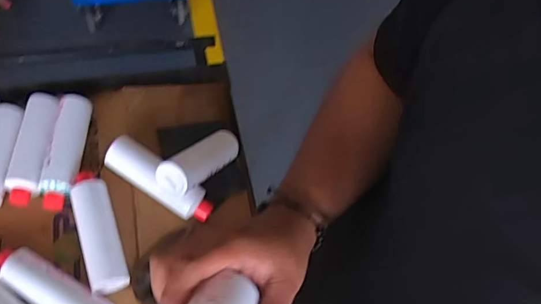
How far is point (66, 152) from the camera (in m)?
0.623
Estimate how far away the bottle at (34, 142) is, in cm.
64.1
